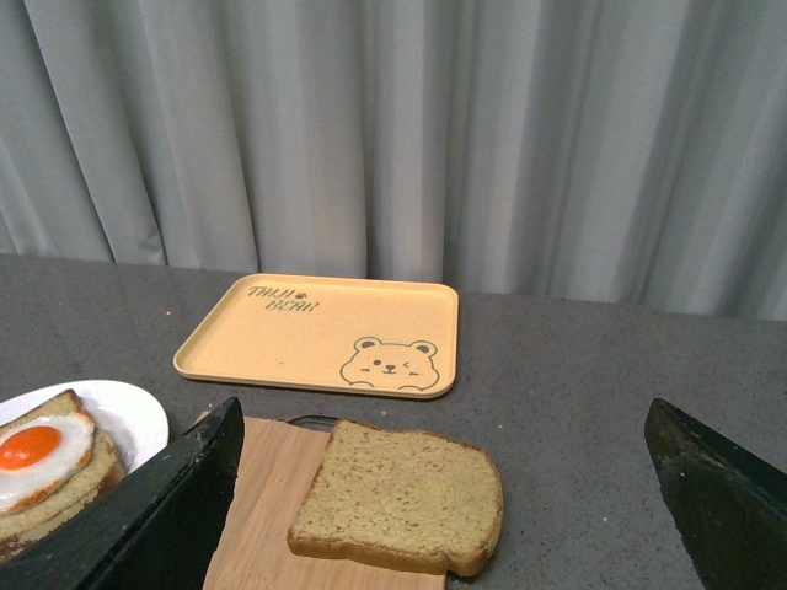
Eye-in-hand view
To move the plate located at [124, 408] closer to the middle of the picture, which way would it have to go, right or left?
Right.
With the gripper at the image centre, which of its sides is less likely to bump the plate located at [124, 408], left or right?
Right.
